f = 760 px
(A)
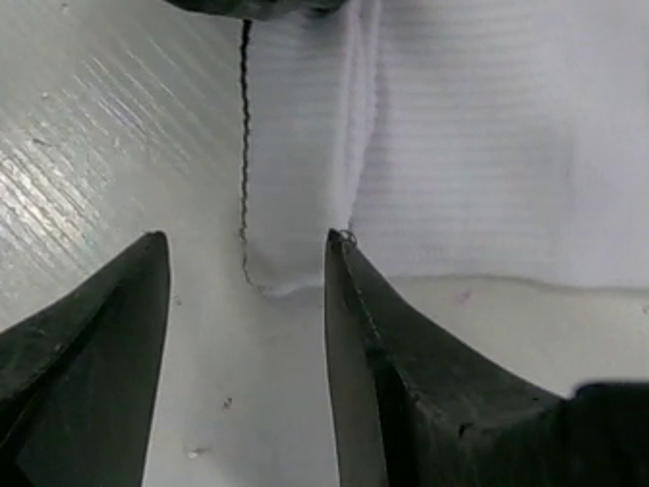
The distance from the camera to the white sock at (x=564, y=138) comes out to 194 mm.
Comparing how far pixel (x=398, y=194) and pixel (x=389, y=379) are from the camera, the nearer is pixel (x=389, y=379).
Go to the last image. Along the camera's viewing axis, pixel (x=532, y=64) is 191 mm out.
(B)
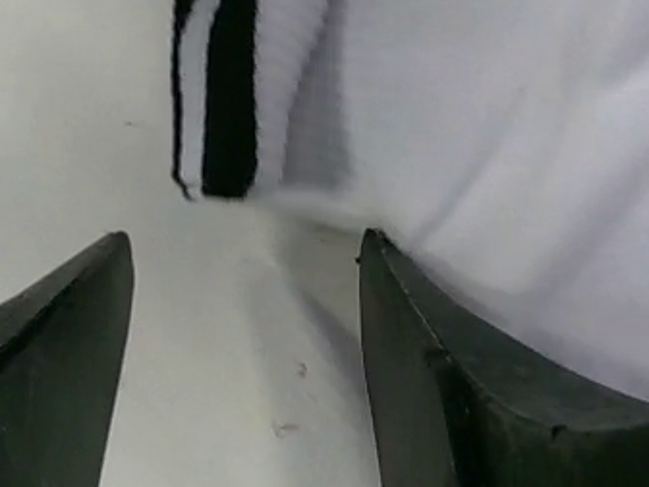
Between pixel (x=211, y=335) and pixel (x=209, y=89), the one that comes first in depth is pixel (x=209, y=89).
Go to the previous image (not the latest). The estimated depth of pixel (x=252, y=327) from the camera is 194 mm.
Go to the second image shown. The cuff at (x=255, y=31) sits 143 mm from the camera.
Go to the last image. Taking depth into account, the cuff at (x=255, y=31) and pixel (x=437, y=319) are 70 mm apart.
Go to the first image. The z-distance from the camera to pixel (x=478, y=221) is 195 mm.
